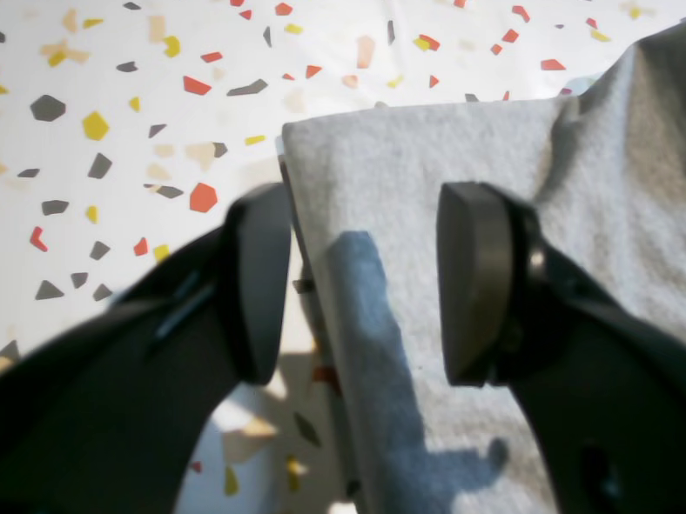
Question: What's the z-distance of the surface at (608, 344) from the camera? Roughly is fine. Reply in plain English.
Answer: From the viewpoint of this photo, the surface at (608, 344) is 7 cm away.

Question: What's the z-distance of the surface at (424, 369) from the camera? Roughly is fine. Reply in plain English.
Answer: From the viewpoint of this photo, the surface at (424, 369) is 18 cm away.

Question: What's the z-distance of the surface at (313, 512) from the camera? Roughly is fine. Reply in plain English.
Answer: From the viewpoint of this photo, the surface at (313, 512) is 17 cm away.

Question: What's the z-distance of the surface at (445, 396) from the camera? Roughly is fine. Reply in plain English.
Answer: From the viewpoint of this photo, the surface at (445, 396) is 18 cm away.

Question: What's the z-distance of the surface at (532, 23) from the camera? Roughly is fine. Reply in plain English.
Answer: From the viewpoint of this photo, the surface at (532, 23) is 25 cm away.

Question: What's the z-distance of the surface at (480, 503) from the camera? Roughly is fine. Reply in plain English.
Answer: From the viewpoint of this photo, the surface at (480, 503) is 16 cm away.

